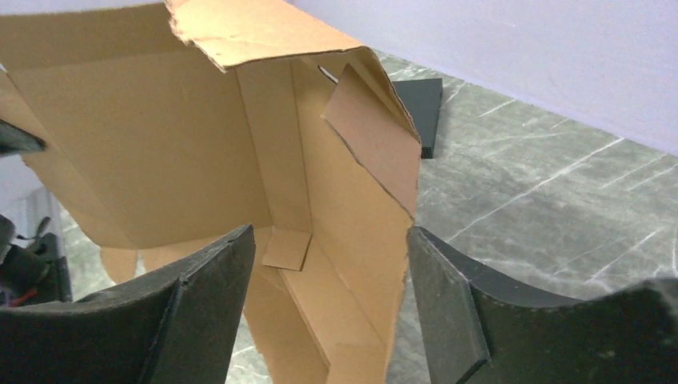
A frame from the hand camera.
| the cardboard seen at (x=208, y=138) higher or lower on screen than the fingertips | higher |
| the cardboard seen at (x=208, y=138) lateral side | left |
